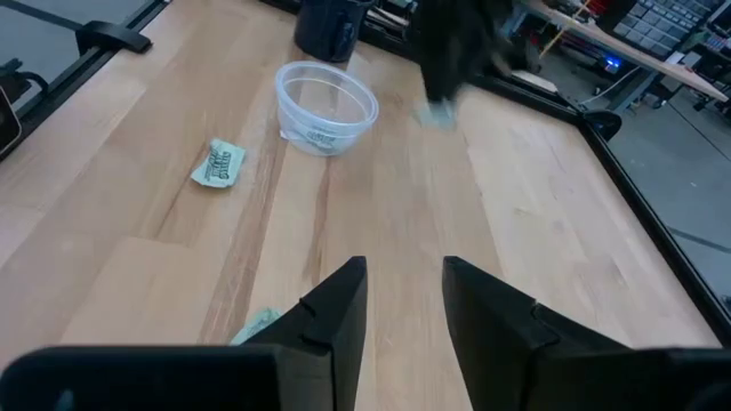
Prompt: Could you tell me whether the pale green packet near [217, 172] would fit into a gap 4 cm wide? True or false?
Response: true

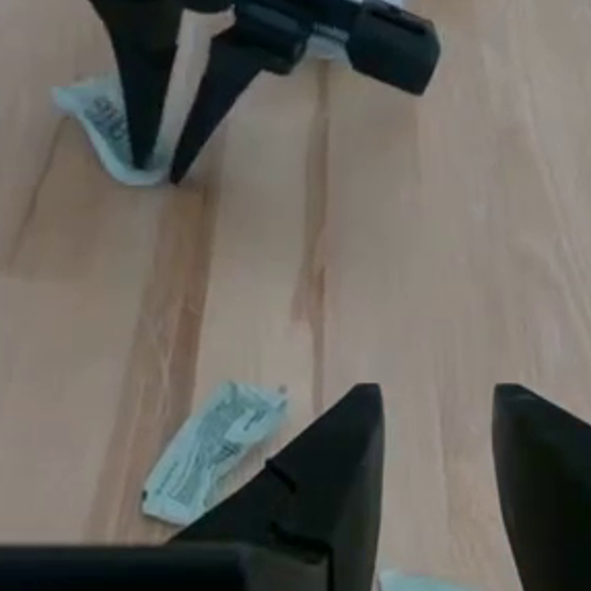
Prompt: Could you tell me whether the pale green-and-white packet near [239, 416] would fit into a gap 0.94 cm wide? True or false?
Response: false

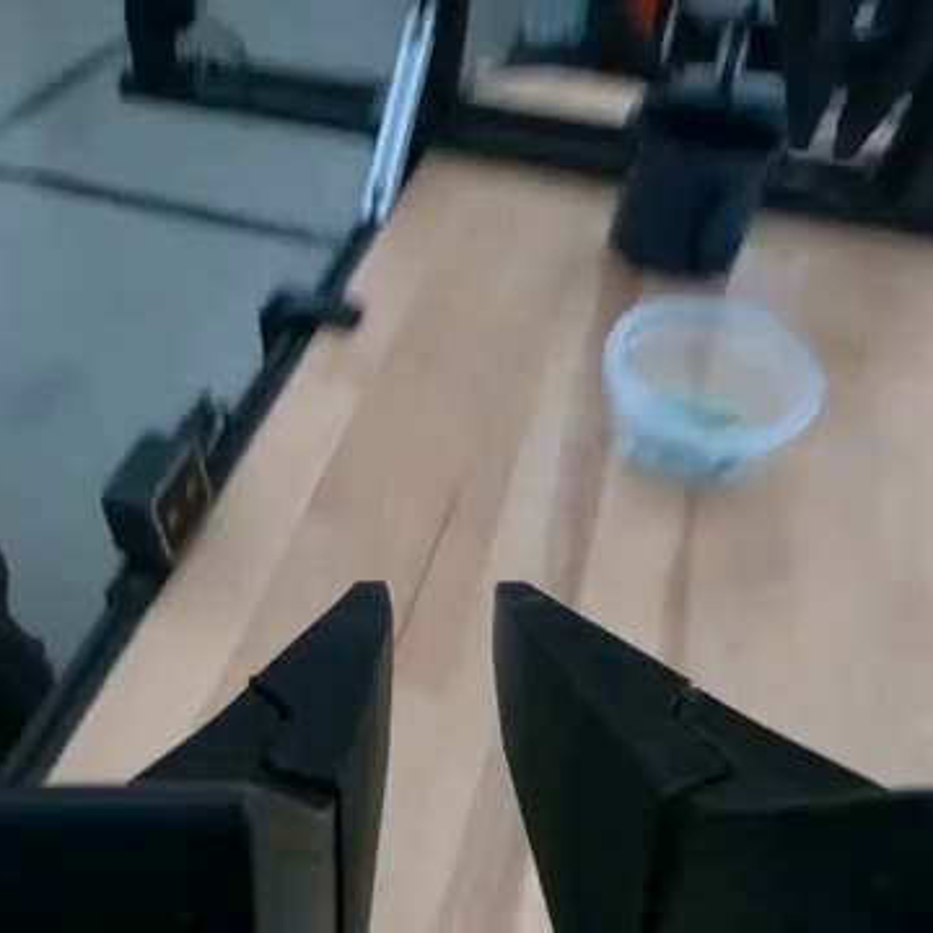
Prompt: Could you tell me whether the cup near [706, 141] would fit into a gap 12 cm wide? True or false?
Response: true

